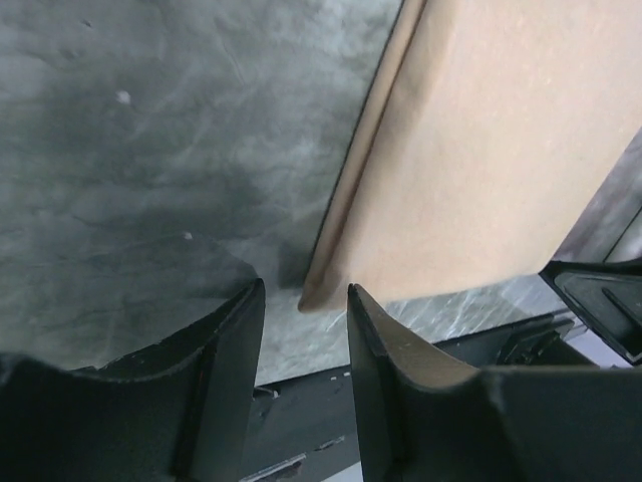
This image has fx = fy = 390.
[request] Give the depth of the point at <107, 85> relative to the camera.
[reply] approximately 3.5 inches
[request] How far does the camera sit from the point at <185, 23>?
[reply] approximately 3.5 inches
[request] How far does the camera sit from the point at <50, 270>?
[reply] approximately 4.1 inches
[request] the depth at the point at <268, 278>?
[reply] approximately 6.0 inches
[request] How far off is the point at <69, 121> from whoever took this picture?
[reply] approximately 3.4 inches
